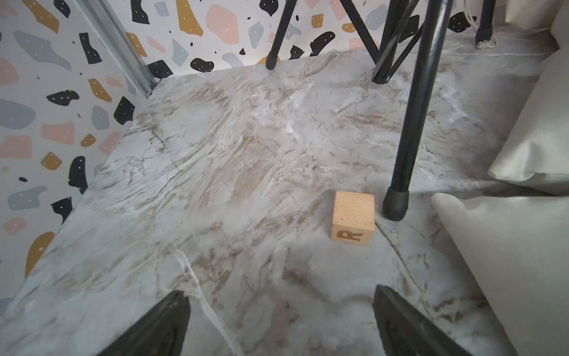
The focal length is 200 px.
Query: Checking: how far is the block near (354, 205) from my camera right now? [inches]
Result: 6.0
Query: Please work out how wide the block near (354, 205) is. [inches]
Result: 1.1
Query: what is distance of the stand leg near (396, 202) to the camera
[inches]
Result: 6.2
